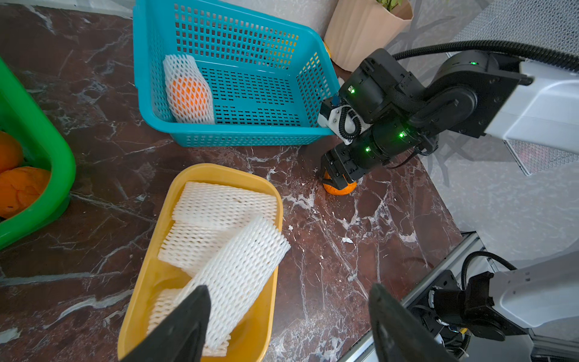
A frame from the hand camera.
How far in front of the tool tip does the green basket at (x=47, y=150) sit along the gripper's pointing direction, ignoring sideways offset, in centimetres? 13.7 cm.
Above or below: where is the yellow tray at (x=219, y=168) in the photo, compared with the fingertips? Above.
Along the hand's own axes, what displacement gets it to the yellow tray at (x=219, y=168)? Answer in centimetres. Left: 10.3 cm, then down: 3.5 cm, then forward: 21.9 cm.
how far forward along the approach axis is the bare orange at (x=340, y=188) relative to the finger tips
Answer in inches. 10.1 in.
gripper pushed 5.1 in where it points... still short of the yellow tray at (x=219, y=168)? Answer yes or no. Yes.
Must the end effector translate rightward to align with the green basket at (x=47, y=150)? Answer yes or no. No.
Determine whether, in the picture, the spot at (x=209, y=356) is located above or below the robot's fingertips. Below.
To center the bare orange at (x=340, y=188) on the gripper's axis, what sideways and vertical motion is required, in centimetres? Right: 9.5 cm, then down: 9.0 cm.
